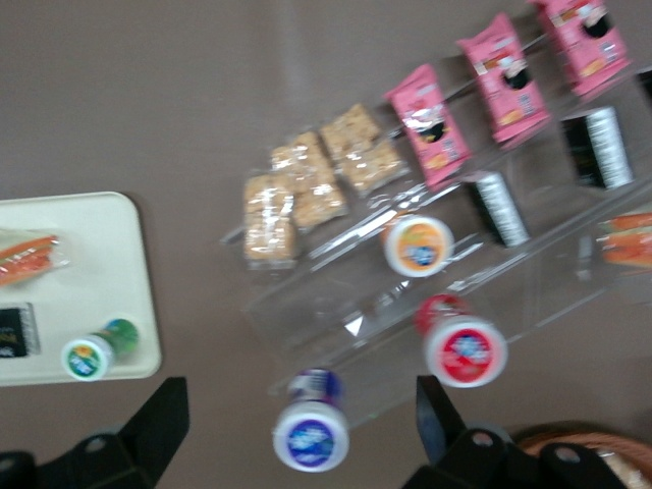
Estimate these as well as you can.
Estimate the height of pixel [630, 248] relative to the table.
~7.0 inches.
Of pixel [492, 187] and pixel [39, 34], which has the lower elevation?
Pixel [39, 34].
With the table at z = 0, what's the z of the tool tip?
~14.8 inches.
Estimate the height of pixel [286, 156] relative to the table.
~1.1 inches.
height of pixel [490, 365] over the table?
~9.1 inches.
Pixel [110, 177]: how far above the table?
~0.0 inches.
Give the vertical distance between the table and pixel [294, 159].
~1.3 inches.
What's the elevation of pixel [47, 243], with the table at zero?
~0.7 inches.
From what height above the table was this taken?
~20.4 inches.
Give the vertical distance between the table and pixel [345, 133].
~1.3 inches.
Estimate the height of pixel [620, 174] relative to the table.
~5.5 inches.
